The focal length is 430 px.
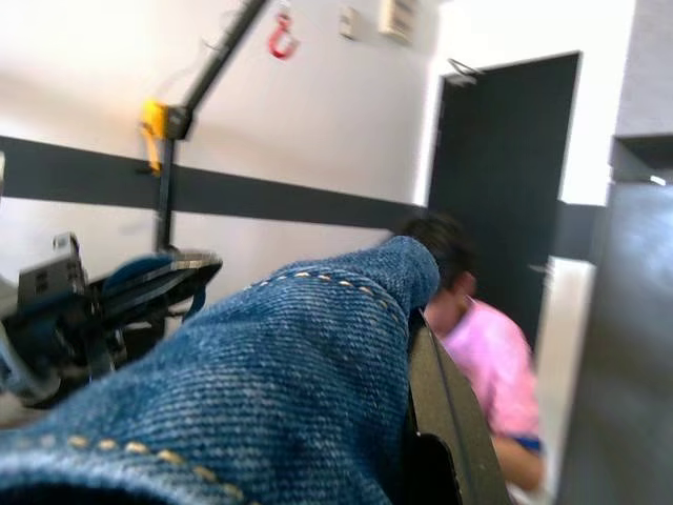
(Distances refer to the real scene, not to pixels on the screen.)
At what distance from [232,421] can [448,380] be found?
0.137 ft

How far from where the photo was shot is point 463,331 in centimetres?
90.6

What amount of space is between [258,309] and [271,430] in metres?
0.020

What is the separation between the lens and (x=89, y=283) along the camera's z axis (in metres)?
0.255

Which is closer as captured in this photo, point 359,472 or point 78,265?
point 359,472

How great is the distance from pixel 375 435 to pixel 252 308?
2.7 centimetres

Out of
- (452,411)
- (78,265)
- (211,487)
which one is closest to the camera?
(211,487)

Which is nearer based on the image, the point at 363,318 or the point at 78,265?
the point at 363,318

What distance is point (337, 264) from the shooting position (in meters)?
0.083

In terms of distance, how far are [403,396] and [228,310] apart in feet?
0.105

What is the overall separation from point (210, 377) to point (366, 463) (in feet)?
0.083

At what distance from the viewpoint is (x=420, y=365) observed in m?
0.080

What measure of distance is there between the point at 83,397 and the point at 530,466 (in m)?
0.988

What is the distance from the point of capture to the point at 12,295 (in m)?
0.238

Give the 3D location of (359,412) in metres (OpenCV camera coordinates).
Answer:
(0.003, 0.024, 0.063)

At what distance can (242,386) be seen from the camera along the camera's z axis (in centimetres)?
5.7

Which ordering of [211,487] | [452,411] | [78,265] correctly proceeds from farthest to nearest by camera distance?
1. [78,265]
2. [452,411]
3. [211,487]

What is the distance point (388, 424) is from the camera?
6.5 cm

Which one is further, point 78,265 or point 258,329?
point 78,265

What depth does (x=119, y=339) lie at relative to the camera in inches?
10.32

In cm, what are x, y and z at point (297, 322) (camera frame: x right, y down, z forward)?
(-0.6, 1.2, 6.6)

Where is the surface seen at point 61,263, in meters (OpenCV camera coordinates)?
(-0.159, 0.009, 0.245)

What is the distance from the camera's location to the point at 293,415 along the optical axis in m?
0.058
